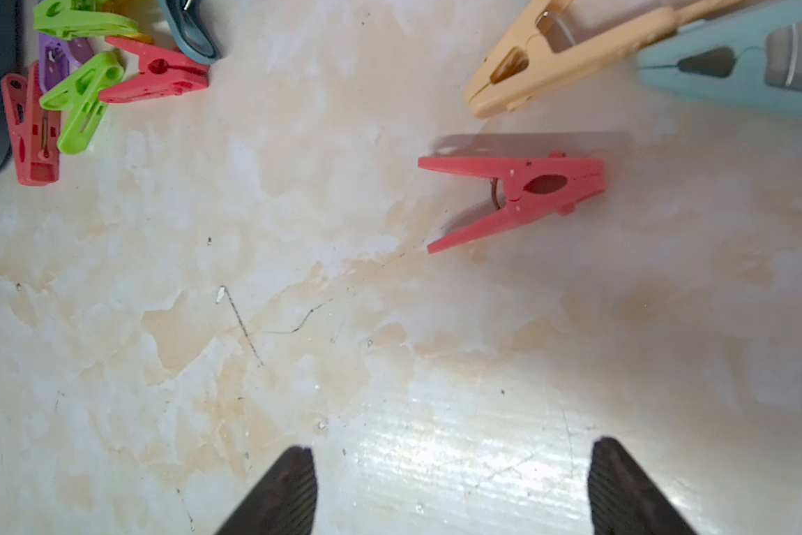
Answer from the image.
How far forward is the red pin at (516, 188), measured from the fingertips along where the gripper points in centimetres?
6.6cm
So is the red pin at (516, 188) left of the fingers, or right of them?
right
in my own camera frame should I move up or down so I'm pointing straight at the red pin at (516, 188)
up
